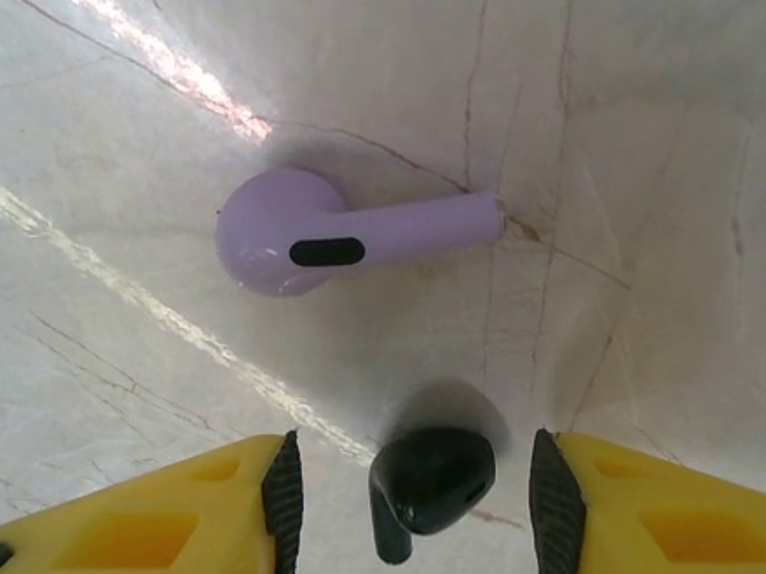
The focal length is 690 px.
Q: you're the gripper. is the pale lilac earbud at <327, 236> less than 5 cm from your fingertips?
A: yes
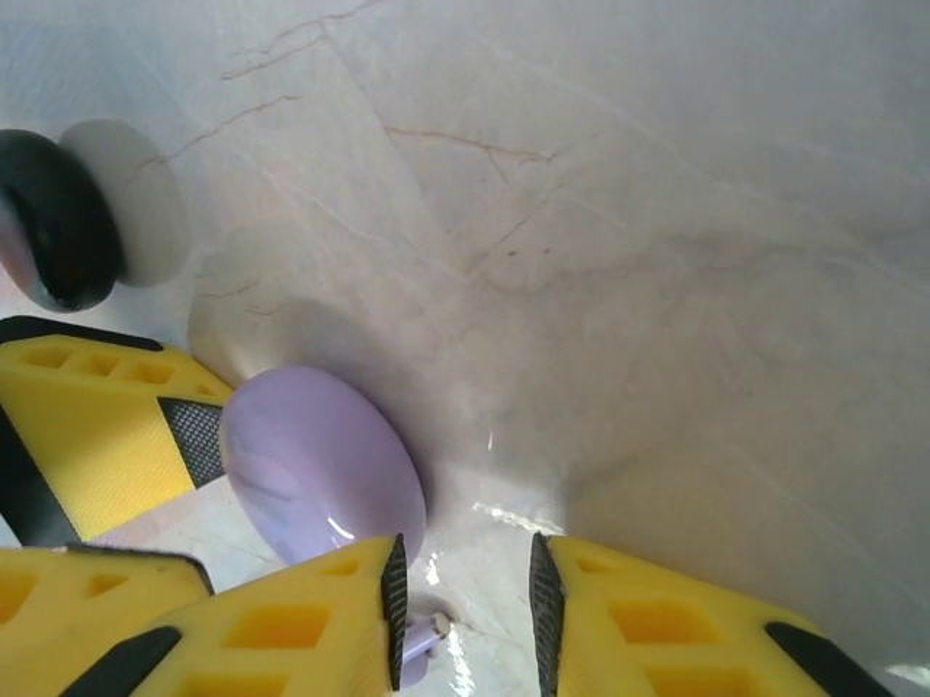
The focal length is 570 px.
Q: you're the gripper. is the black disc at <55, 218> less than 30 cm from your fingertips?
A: yes
